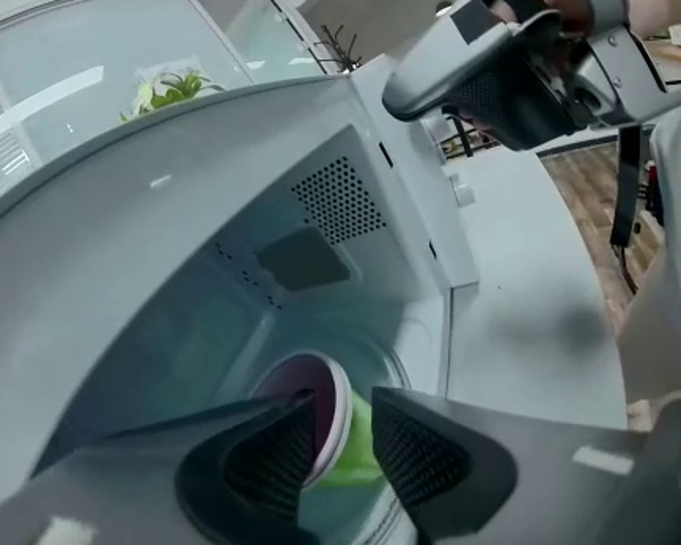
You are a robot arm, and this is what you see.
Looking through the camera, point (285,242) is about 24.4 centimetres away.
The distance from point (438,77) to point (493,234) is 27.2 centimetres.
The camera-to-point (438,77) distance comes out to 9.9 centimetres.
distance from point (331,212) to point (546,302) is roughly 23.6 centimetres
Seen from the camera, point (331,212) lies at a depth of 19.8 centimetres.
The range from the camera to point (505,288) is 23.9 centimetres.
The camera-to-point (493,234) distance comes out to 30.6 centimetres.
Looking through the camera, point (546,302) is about 19.7 centimetres away.
